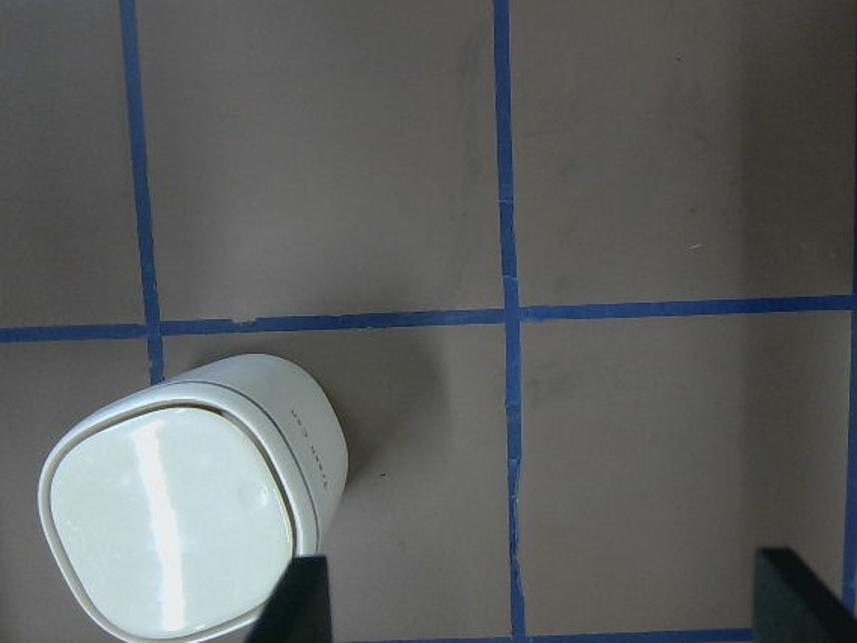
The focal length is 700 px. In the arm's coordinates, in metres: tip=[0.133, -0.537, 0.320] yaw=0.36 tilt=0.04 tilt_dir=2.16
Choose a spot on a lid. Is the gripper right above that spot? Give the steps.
Lid: pixel (172, 524)
Where the gripper would land: (508, 372)
Offset right in the picture ≈ -0.172 m
Offset up in the picture ≈ -0.057 m
Picture right, in the arm's axes = (cos(yaw), sin(yaw)) = (cos(0.36), sin(0.36)) = (0.936, 0.352)
Picture up, in the arm's axes = (-sin(yaw), cos(yaw)) = (-0.352, 0.936)
Move = offset right · picture right + offset up · picture up = -0.172 · (0.936, 0.352) + (-0.057) · (-0.352, 0.936) = (-0.141, -0.114) m
New position = tip + move = (0.133, -0.537) + (-0.141, -0.114) = (-0.008, -0.651) m
Length of the move = √((-0.141)² + (-0.114)²) = 0.181 m
Lined up (within 0.02 m)? 0.181 ≥ 0.02, so no
